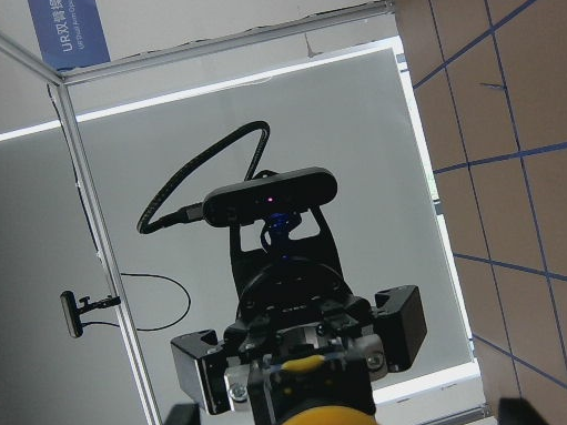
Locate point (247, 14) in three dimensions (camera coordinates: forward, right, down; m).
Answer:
(2.475, -0.166, -0.929)

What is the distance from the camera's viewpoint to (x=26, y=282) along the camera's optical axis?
2.46m

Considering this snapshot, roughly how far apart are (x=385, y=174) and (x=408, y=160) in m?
0.14

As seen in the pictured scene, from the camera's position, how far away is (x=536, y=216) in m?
0.95

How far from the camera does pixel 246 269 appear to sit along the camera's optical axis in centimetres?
33.9

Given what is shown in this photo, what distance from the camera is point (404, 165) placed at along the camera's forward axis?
2554 millimetres

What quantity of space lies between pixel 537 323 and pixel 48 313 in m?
2.19

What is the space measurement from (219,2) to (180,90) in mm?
446

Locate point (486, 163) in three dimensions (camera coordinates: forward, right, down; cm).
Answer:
(109.4, 43.6, -10.5)

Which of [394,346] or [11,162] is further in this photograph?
[11,162]

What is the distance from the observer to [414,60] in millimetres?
1340

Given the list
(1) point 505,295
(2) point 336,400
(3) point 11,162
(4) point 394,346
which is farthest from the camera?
(3) point 11,162

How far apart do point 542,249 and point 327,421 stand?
0.95 m

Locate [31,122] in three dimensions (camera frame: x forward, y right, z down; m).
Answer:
(2.435, -1.154, -0.411)

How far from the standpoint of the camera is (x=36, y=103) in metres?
2.43

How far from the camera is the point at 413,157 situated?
100.49 inches

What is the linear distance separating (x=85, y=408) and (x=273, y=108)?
1706mm

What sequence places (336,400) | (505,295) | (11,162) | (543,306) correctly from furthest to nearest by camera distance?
(11,162) → (505,295) → (543,306) → (336,400)

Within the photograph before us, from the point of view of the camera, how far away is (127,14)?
2466mm

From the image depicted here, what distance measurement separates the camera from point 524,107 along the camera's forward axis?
905 mm

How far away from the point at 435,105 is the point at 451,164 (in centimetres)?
15.1

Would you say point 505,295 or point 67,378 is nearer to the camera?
point 505,295

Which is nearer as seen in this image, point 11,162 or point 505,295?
point 505,295
